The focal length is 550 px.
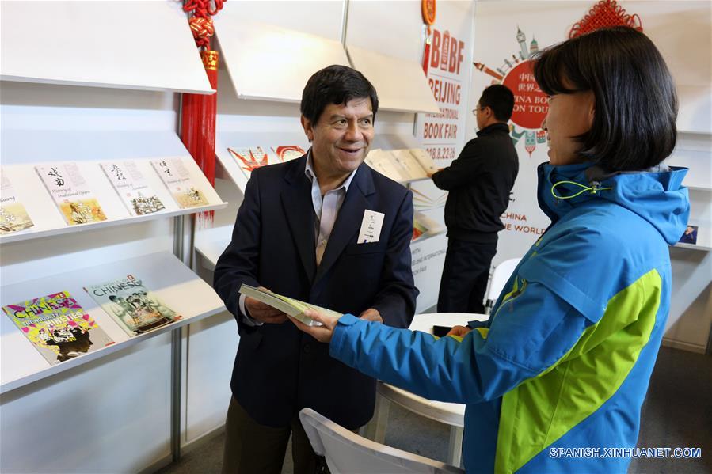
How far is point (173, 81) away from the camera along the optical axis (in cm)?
200

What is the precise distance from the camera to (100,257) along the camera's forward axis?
216 centimetres

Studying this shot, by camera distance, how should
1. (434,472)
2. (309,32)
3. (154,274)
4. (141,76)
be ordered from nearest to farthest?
(434,472)
(141,76)
(154,274)
(309,32)

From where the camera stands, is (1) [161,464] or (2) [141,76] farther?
(1) [161,464]

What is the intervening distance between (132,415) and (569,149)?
7.08 ft

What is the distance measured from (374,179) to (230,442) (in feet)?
3.11

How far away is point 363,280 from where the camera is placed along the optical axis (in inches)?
63.8

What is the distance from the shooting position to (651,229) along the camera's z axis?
0.92m

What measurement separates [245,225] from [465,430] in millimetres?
840

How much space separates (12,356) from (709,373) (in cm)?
461

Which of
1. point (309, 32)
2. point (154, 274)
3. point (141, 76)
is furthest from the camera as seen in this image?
point (309, 32)

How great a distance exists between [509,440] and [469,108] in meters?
4.71

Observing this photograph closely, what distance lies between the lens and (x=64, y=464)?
7.00 ft

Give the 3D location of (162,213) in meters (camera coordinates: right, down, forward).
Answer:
(-0.69, -0.09, 1.98)

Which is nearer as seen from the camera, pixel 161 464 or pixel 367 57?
pixel 161 464

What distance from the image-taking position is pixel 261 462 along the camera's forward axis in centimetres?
170

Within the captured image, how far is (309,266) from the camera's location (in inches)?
61.3

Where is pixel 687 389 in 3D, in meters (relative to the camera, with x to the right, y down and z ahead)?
(2.35, 1.08, 3.91)

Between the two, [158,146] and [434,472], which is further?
[158,146]

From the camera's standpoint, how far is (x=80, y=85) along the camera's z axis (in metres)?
1.83

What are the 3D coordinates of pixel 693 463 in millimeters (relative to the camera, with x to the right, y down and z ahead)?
(1800, 1208, 2941)

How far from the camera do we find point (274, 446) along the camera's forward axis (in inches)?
66.6

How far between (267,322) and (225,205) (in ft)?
2.86
